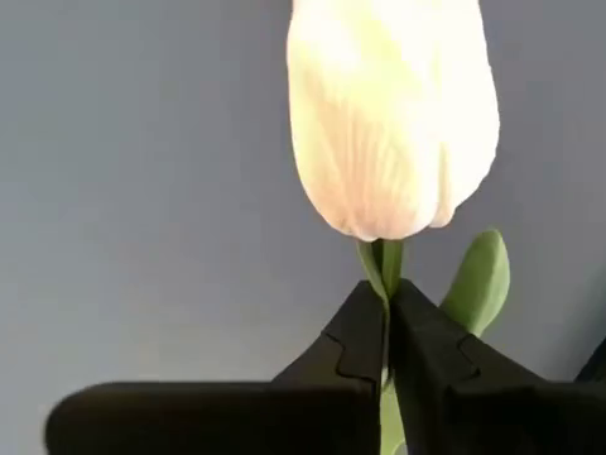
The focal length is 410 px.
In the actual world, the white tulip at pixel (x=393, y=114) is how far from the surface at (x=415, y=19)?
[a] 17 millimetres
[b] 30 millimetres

a

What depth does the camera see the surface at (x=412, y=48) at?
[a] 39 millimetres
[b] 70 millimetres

b

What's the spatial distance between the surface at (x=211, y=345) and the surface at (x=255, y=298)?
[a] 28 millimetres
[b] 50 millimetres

a

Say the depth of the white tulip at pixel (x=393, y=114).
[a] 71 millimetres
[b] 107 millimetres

a

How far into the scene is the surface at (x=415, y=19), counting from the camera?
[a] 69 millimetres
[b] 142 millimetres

a

